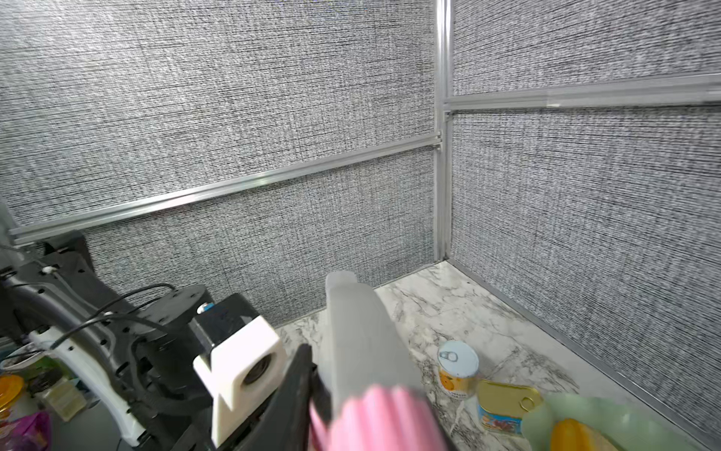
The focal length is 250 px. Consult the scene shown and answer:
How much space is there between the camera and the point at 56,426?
53.7cm

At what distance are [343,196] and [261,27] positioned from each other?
16.30 inches

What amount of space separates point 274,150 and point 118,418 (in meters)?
0.521

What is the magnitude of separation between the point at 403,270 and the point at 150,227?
74.4 cm

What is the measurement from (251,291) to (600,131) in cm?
84.6

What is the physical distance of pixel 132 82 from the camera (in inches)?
19.82

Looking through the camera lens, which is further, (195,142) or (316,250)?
(316,250)

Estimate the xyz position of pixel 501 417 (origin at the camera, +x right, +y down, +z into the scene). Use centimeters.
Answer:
(24.4, 29.9, 40.7)

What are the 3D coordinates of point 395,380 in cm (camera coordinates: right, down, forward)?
(1.3, 4.3, 7.2)

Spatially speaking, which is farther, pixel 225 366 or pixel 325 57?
pixel 325 57

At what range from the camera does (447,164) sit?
0.792m

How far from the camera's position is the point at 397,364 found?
0.076 meters

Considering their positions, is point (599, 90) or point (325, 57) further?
point (325, 57)

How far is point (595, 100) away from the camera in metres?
0.404

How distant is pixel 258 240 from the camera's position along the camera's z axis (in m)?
0.688

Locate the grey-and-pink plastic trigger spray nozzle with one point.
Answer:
(359, 331)

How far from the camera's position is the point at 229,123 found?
58.2cm

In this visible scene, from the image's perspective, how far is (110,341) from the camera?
24.8cm
